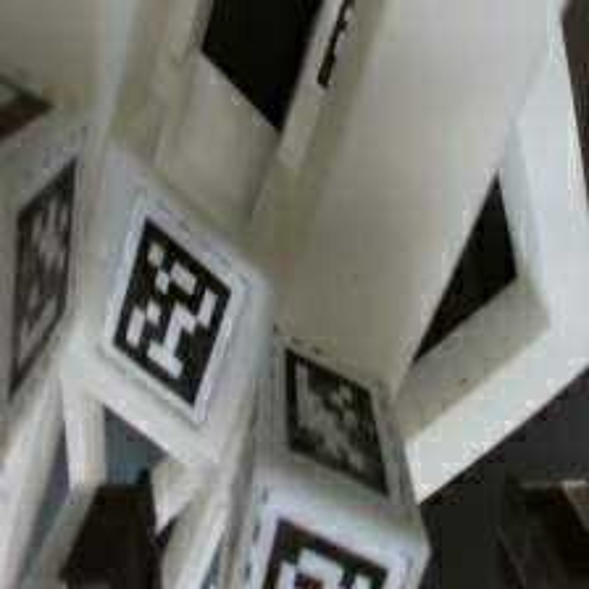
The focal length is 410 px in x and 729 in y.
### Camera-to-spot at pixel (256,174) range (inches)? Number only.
7

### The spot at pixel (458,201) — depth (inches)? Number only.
3

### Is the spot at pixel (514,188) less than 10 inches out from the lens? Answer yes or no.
yes

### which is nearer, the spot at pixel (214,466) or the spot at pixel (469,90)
spot at pixel (469,90)

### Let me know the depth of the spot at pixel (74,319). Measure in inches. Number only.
3

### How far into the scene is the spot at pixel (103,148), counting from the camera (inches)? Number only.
3

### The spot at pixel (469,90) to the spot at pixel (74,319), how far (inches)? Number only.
3

